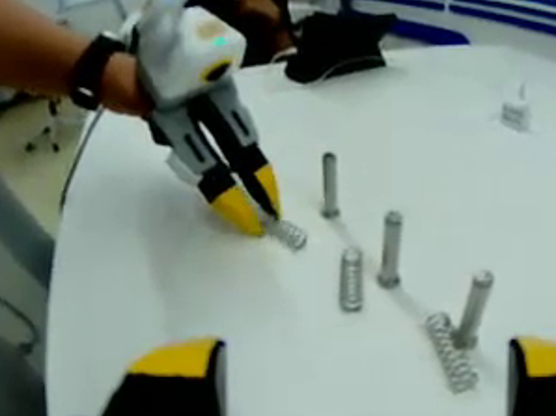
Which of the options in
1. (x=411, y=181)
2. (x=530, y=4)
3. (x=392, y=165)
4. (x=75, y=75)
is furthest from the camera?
(x=530, y=4)

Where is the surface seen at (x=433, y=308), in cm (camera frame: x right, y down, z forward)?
(10.0, 7.0, 24.2)

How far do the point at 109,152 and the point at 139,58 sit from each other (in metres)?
0.260

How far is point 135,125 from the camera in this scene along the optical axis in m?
0.578

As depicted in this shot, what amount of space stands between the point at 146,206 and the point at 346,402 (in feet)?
0.885

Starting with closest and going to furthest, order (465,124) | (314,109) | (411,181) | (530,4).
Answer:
(411,181), (465,124), (314,109), (530,4)

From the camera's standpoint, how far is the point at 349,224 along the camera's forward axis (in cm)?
33.0

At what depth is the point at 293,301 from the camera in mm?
265

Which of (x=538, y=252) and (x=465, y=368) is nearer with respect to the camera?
(x=465, y=368)

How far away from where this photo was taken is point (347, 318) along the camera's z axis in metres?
0.246

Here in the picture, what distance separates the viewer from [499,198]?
33.6 cm

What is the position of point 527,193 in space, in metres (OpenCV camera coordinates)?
(0.249, -0.010, 0.340)

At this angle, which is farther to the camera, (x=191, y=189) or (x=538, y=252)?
(x=191, y=189)

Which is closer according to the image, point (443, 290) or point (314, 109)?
point (443, 290)

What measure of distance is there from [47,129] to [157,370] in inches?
132.67

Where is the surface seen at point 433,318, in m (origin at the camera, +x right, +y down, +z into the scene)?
(0.095, 0.072, 0.228)

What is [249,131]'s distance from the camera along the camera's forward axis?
1.092 ft

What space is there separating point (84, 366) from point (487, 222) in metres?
0.336

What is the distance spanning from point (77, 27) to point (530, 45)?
4.460 meters

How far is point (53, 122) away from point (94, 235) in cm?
286.3

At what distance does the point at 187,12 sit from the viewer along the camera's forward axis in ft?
0.840

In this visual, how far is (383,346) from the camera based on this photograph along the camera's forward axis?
224mm

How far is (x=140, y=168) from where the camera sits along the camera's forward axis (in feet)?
1.487
